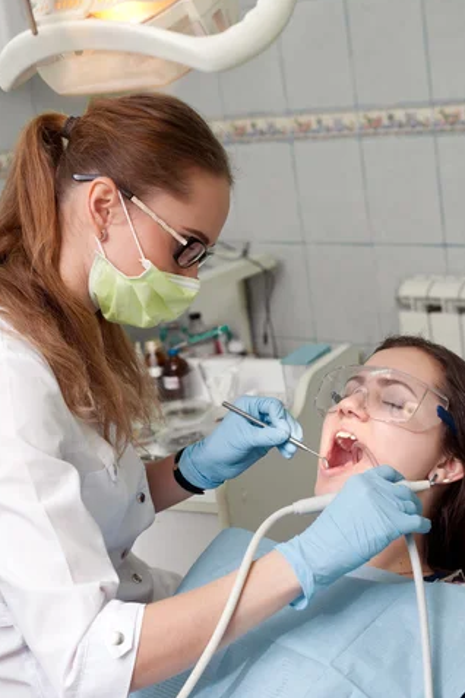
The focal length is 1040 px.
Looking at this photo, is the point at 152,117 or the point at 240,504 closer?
the point at 152,117

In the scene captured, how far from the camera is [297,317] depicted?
10.6 ft

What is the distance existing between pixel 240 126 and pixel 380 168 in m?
0.50

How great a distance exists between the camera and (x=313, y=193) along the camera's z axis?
3045 millimetres

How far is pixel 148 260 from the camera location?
5.16 feet

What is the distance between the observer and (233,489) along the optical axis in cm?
227

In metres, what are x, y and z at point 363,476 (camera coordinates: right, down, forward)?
(0.18, 0.17, 1.41)

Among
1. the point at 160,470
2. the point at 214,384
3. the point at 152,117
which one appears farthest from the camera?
the point at 214,384

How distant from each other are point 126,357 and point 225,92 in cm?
153

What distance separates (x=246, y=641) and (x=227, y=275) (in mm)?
1660

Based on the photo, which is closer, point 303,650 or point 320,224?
point 303,650

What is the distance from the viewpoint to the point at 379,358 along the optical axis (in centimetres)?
177

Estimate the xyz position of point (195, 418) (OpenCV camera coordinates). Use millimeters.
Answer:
(-93, 174, 2593)

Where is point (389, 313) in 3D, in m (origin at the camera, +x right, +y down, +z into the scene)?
(0.46, -0.10, 3.02)

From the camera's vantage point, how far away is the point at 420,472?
1.65 m

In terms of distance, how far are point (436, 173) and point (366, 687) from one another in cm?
171

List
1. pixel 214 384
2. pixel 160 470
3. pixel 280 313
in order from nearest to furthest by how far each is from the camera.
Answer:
pixel 160 470, pixel 214 384, pixel 280 313

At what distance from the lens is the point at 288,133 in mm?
3037

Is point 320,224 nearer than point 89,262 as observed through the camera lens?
No

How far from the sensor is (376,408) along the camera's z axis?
1671mm

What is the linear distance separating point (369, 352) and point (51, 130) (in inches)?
64.2

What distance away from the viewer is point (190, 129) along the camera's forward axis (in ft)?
5.24

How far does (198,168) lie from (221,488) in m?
0.88
